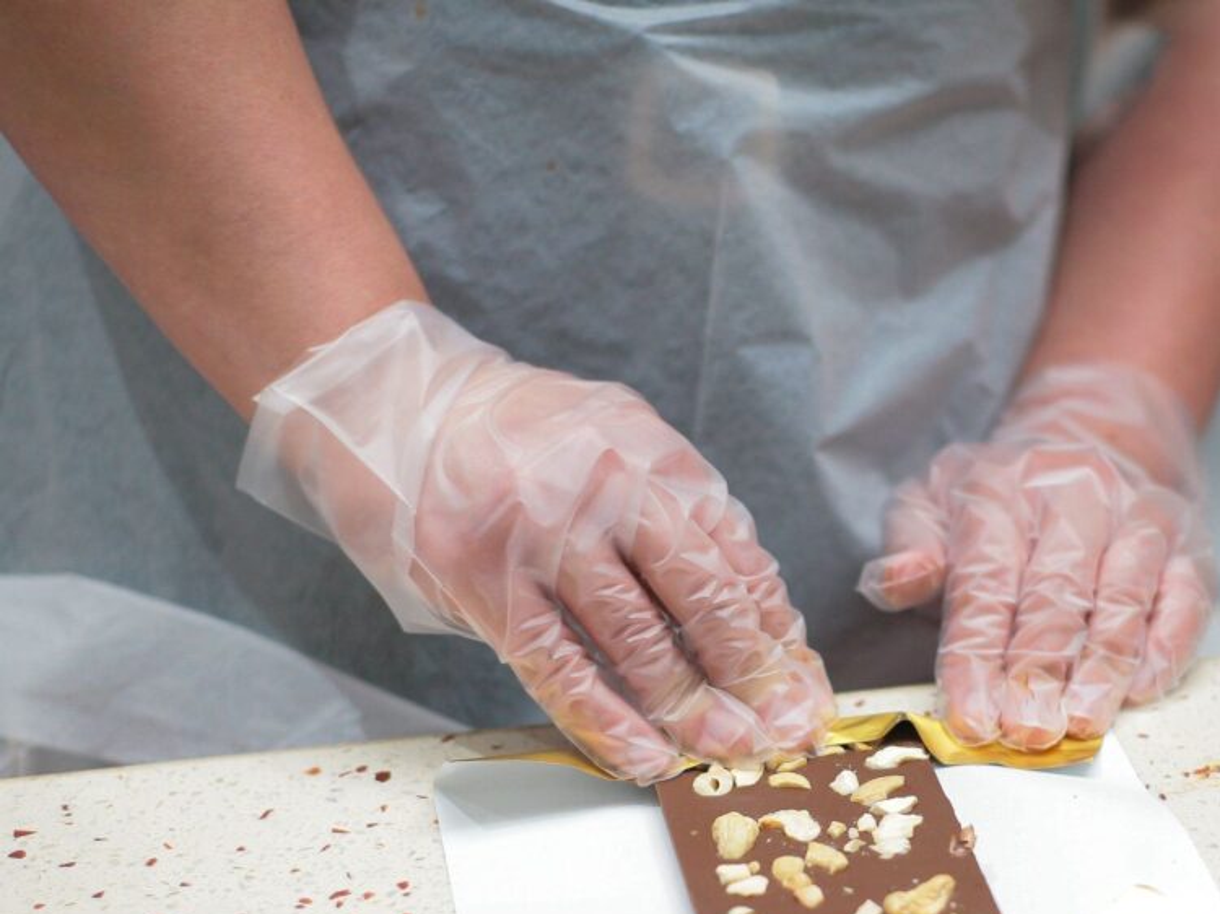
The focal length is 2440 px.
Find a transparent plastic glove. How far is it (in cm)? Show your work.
Position in the image: (544, 539)
Endpoints: (298, 368), (819, 727)
Apparent size = sqrt((819 - 298)^2 + (727 - 368)^2) = 633 px
Actual size: about 18.8 cm
Distance from the camera = focal length * actual size / apparent size = 2440 * 18.8 / 633 = 72.5 cm
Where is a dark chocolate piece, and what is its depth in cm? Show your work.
Position in the image: (841, 892)
Endpoints: (679, 861), (991, 895)
Apparent size = sqrt((991 - 679)^2 + (895 - 861)^2) = 314 px
Actual size: about 8.3 cm
Distance from the camera = focal length * actual size / apparent size = 2440 * 8.3 / 314 = 64.5 cm
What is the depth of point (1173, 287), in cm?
90.7
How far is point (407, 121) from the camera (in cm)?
79.5
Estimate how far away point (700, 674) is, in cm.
73.9
